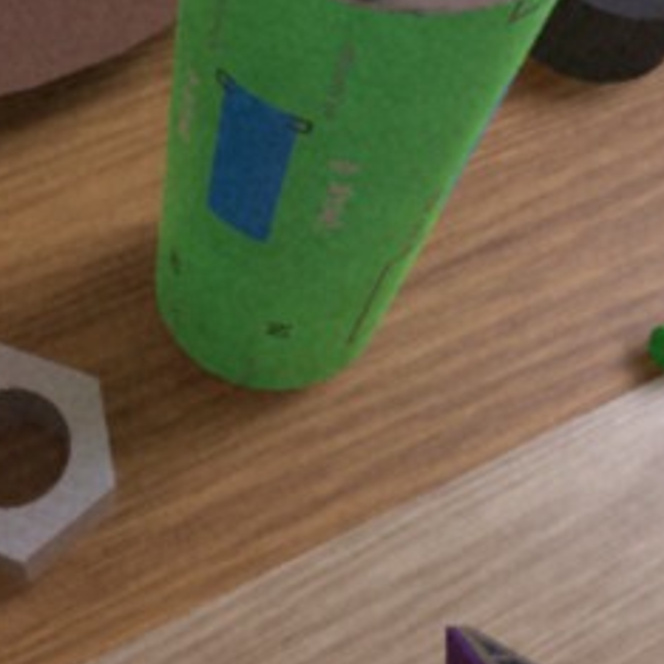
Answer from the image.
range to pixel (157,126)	260 millimeters
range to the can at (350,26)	123 millimeters
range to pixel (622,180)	279 millimeters
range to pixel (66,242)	242 millimeters
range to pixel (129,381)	231 millimeters
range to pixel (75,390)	207 millimeters
